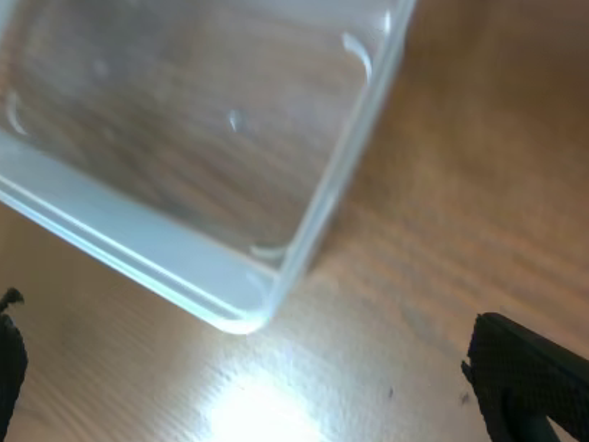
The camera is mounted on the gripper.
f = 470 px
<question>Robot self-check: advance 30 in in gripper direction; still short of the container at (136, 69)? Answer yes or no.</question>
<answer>No</answer>
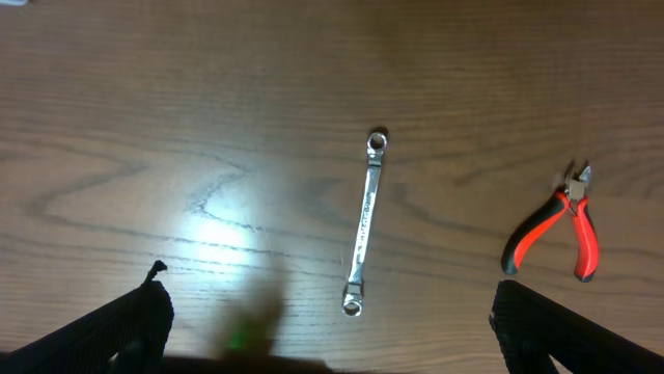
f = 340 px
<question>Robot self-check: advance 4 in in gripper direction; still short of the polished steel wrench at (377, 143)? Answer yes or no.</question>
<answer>Yes</answer>
